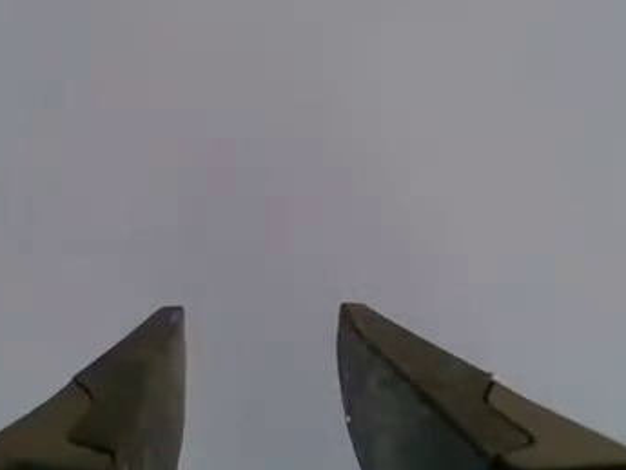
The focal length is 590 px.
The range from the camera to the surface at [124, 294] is 229 millimeters.
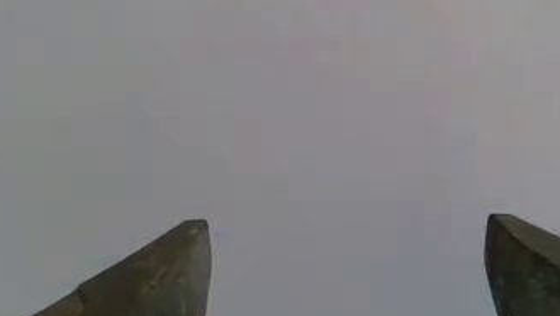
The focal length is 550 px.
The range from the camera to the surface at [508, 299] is 96 millimeters.
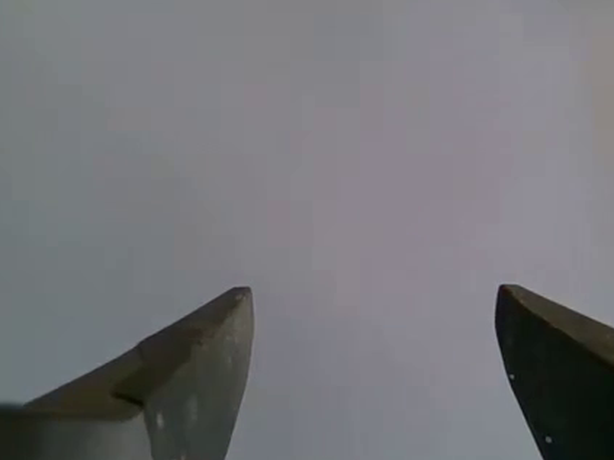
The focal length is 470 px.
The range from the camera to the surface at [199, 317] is 87 millimeters.
